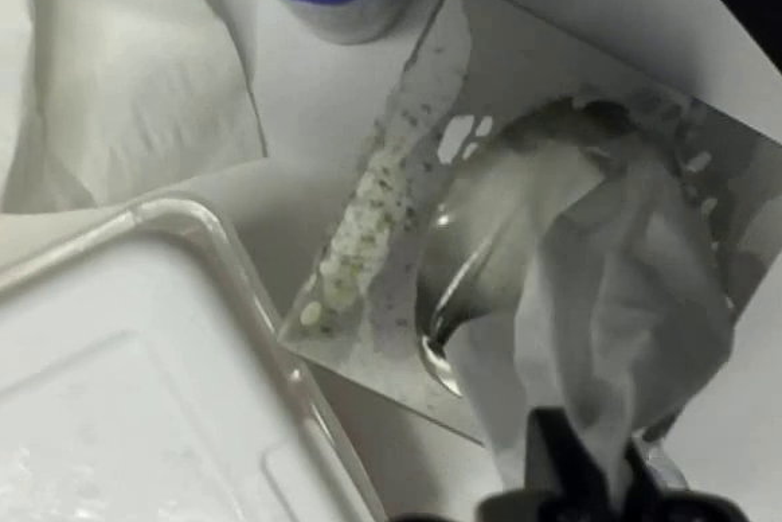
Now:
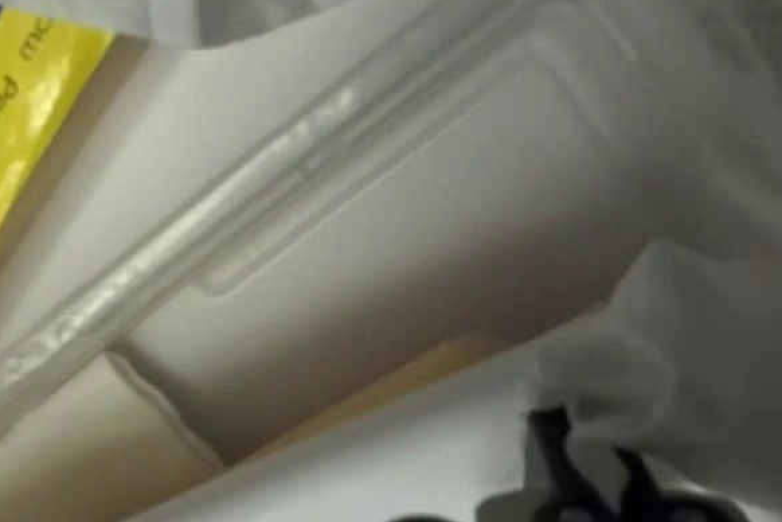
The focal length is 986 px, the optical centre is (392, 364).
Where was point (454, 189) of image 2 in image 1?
hidden
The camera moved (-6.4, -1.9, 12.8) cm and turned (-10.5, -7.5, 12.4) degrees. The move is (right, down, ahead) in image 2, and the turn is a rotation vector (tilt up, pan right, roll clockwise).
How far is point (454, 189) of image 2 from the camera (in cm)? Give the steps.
In image 1: hidden, so can't triangulate
Depth by eye ≈ 27.8 cm
